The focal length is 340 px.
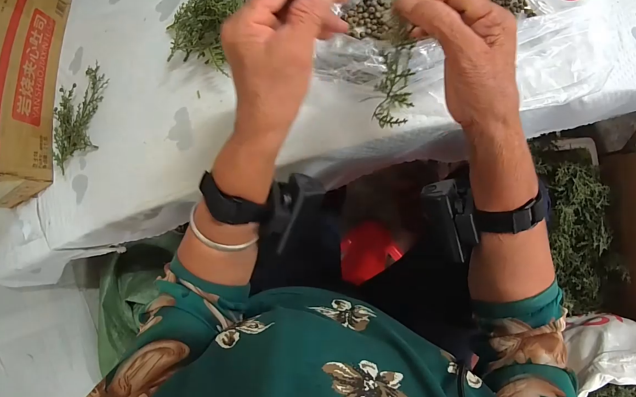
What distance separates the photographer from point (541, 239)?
0.803 feet

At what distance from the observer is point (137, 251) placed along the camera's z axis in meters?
0.831

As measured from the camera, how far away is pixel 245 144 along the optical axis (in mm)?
225

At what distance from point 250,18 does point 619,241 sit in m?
0.948

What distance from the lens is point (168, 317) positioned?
0.252 metres

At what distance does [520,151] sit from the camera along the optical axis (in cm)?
20.2

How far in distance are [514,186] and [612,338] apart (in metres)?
0.562

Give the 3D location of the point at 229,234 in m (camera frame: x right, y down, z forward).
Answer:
(-0.076, 0.030, 0.278)

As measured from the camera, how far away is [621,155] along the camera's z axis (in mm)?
544

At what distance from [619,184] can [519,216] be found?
67.4 centimetres

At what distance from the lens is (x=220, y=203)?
0.850 ft

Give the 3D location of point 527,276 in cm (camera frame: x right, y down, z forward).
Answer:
(18.4, 6.9, 25.2)

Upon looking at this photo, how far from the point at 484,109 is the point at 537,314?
209mm

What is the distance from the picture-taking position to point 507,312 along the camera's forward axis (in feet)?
0.881

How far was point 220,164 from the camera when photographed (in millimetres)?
246

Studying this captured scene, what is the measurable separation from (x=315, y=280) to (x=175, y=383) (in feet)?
1.302

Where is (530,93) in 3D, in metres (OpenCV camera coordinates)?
(0.223, -0.119, 0.296)

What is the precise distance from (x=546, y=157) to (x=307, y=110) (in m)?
0.569
